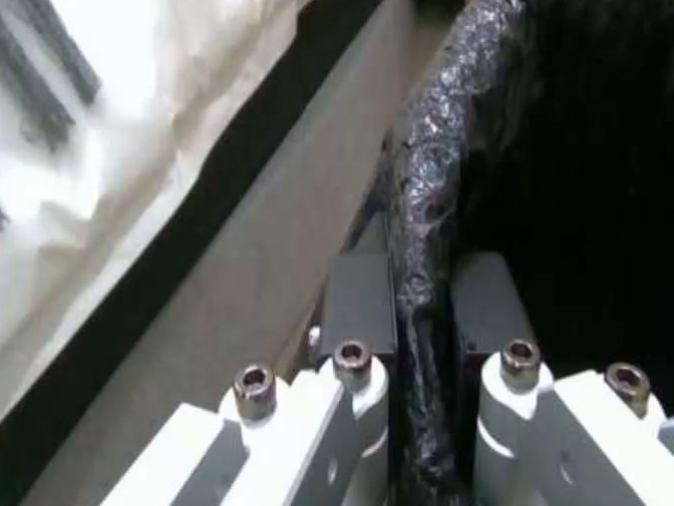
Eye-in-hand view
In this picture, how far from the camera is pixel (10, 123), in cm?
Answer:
34.9 centimeters
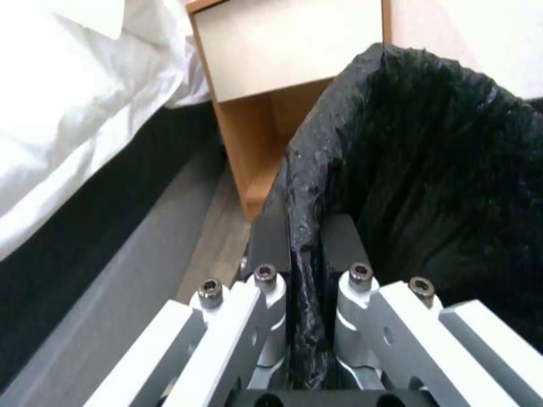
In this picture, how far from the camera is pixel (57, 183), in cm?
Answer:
37.2 centimeters
